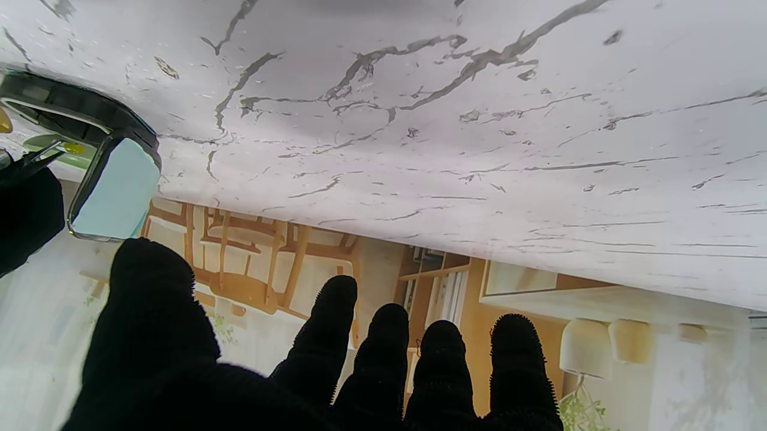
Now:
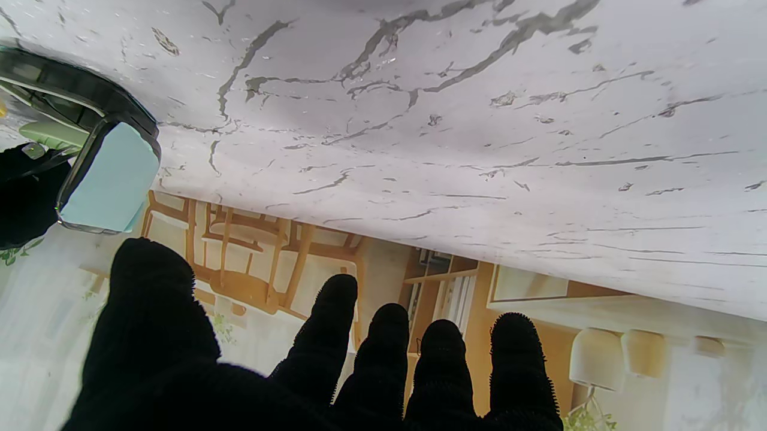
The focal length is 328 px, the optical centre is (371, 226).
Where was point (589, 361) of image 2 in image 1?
[578, 350]
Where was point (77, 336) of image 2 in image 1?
[80, 341]
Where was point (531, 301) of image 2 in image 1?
[521, 294]
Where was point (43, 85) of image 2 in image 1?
[51, 106]
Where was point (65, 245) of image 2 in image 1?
[65, 252]
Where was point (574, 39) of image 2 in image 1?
[521, 69]
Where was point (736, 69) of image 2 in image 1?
[658, 91]
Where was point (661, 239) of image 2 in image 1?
[631, 233]
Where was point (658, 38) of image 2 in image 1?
[589, 69]
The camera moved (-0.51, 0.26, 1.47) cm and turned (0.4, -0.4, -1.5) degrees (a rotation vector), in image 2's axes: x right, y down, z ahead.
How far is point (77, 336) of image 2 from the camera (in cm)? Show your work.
Same point in image 1: (80, 341)
Lens distortion: small
Corrected for the turn = (80, 341) rotated by (-0.4, 0.4, 1.5) degrees = (80, 335)
Disparity in x = 80 - 77 = 3 px, too small to triangulate
Depth by eye: about 73.0 cm
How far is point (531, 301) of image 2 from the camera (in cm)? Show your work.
Same point in image 1: (521, 294)
Lens distortion: small
Corrected for the turn = (521, 294) rotated by (-0.4, 0.4, 1.5) degrees = (522, 301)
Disparity in x = 522 - 531 = -9 px, too small to triangulate
Depth by eye: about 47.1 cm
